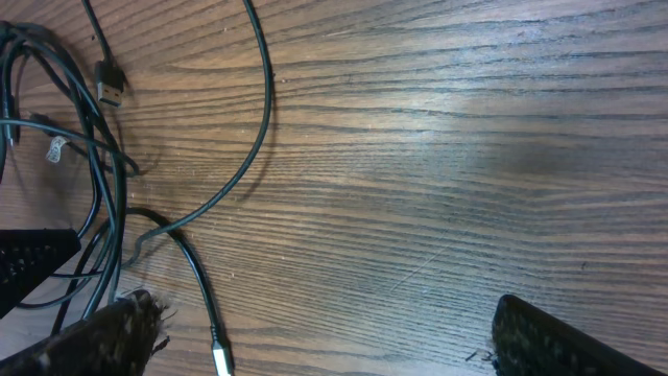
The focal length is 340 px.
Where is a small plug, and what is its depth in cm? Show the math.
Position in the image: (110, 77)
Endpoints: (109, 62), (109, 103)
Size in the image = 103 - 62 = 41 px
Actual size ≈ 2.7 cm
Distance = focal length × actual size / size in the image = 340 × 2.7 / 41 = 22.4 cm
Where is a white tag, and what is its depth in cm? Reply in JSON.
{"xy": [54, 157], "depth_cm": 27.0}
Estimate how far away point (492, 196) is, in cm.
14.6
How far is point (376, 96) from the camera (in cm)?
15.8
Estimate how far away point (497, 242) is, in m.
0.148
